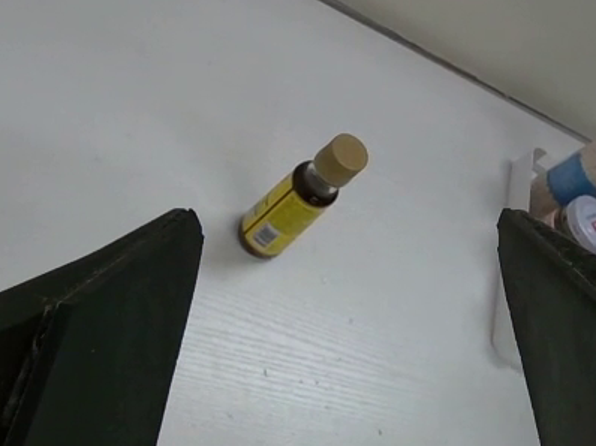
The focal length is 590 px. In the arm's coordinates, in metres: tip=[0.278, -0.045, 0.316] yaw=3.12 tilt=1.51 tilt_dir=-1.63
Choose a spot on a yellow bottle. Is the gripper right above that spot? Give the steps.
Yellow bottle: pixel (309, 189)
Going straight down, the gripper lands at: (110, 423)
Error right in the picture ≈ 0.078 m
Error up in the picture ≈ 0.141 m
Picture right, in the arm's axes = (cos(yaw), sin(yaw)) = (cos(3.12), sin(3.12)) = (-1.000, 0.022)
Picture up, in the arm's axes = (-sin(yaw), cos(yaw)) = (-0.022, -1.000)
Move = error right × picture right + error up × picture up = 0.078 × (-1.000, 0.022) + 0.141 × (-0.022, -1.000) = (-0.081, -0.139) m
Target = tip + move = (0.278, -0.045) + (-0.081, -0.139) = (0.197, -0.184) m
Length of the move = √((-0.081)² + (-0.139)²) = 0.161 m
Lined up (within 0.02 m)? 0.161 ≥ 0.02, so no
